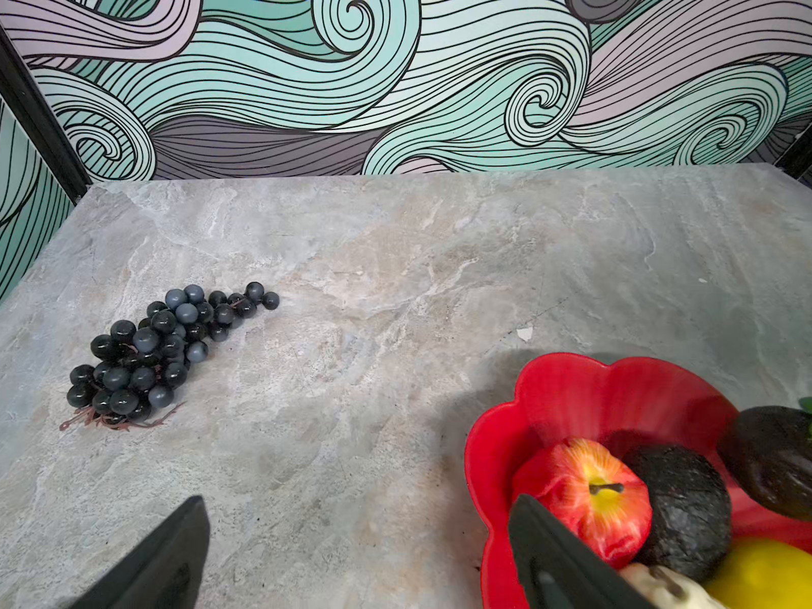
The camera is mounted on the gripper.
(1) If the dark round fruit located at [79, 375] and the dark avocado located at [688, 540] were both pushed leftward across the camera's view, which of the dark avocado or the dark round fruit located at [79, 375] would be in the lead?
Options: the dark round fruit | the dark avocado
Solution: the dark round fruit
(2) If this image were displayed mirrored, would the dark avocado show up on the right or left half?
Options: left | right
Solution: left
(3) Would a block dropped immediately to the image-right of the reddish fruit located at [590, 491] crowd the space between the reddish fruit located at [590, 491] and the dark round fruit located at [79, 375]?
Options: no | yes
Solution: no
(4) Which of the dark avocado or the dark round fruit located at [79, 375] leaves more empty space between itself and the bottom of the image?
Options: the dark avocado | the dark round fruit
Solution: the dark round fruit
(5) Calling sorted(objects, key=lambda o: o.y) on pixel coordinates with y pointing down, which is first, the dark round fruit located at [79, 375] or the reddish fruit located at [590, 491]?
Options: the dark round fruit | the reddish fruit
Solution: the dark round fruit
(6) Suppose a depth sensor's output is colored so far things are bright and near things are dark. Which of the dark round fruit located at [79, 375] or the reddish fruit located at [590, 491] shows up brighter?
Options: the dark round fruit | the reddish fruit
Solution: the dark round fruit
